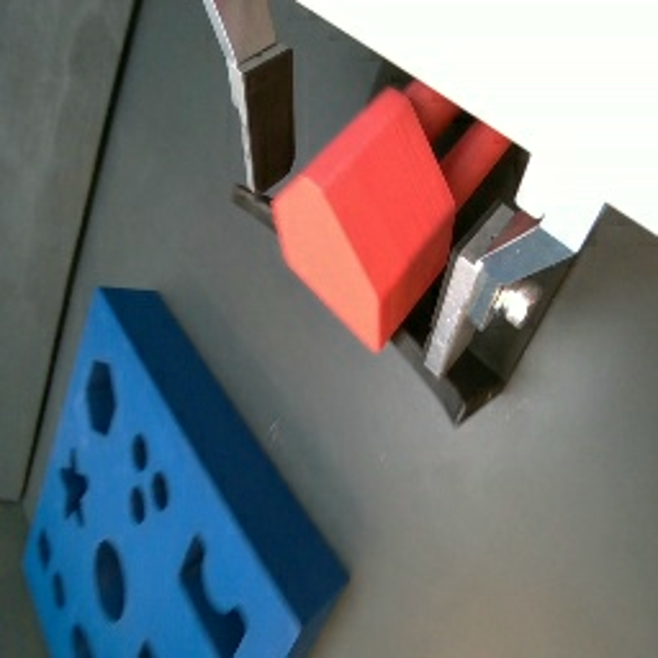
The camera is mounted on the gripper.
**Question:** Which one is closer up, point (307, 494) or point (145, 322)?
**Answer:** point (307, 494)

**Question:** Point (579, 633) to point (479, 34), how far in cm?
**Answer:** 18.9

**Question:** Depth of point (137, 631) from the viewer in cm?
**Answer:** 26.5

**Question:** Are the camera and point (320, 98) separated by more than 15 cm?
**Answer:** yep

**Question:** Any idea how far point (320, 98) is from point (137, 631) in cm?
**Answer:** 28.4

